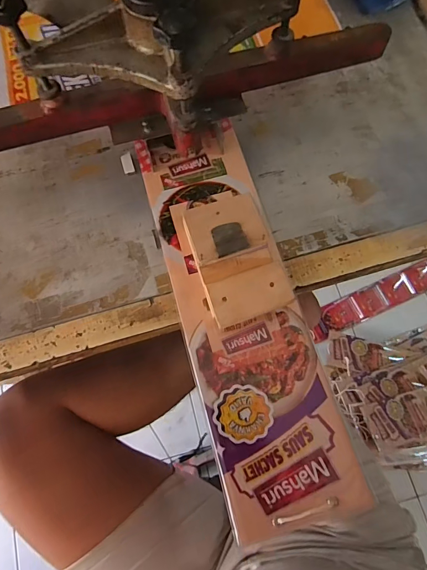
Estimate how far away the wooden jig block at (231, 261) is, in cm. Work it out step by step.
Edge pixels: (218, 200), (257, 316)
Physical span: about 12.9 cm
Span in the image = sqrt((257 - 218)^2 + (316 - 200)^2) = 122 px
Focal length: about 370 px
Depth = focal length * physical span / span in the image = 370 * 12.9 / 122 = 39.1 cm
